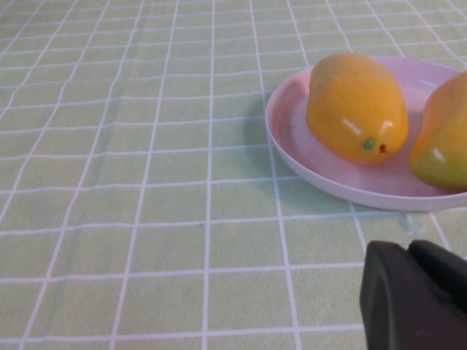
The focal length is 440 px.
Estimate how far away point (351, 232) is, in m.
0.28
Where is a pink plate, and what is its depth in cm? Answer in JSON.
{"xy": [388, 185], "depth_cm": 30.9}
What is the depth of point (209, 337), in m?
0.24
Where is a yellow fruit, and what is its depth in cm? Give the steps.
Position in the image: (355, 109)
Opposite edges: (307, 108), (406, 108)
Size in pixels = 406 - 307 = 99 px
True size: about 6.5 cm
Distance from the camera = focal length * true size / size in pixels = 440 * 6.5 / 99 = 28.9 cm
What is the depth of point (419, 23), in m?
0.51
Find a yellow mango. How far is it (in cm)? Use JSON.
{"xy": [438, 157], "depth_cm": 27.5}
